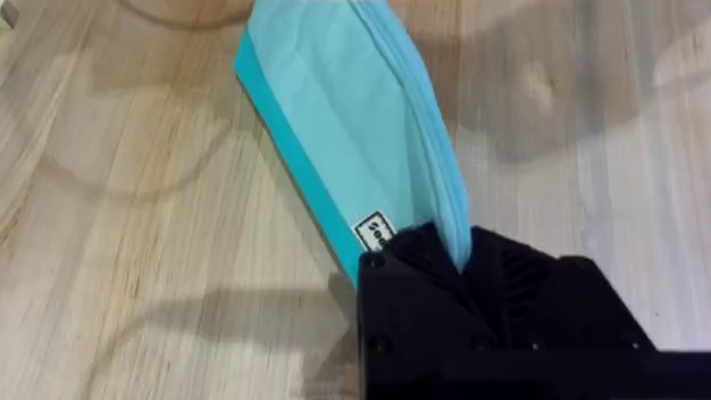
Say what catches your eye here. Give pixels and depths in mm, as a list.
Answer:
- bag (356, 122): 208 mm

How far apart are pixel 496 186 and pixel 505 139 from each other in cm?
3.9

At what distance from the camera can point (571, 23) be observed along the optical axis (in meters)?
0.34

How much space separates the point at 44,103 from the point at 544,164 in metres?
0.35

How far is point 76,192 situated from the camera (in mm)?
263

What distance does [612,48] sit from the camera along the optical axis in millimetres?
340

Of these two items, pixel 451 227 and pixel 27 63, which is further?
pixel 27 63

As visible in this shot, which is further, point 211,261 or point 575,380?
point 211,261

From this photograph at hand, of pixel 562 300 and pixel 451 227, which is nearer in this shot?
pixel 562 300

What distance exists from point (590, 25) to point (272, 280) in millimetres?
325

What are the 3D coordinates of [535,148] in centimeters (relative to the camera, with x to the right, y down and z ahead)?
(13.2, -3.8, 30.4)

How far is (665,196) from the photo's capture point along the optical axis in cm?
30.2

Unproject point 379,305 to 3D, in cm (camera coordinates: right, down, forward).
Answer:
(0.8, 3.6, 14.1)

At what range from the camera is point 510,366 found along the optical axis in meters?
0.10

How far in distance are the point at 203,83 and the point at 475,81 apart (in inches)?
7.91

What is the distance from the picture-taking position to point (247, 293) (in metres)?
0.25

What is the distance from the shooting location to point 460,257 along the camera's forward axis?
174 mm

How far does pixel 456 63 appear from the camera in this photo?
1.053ft
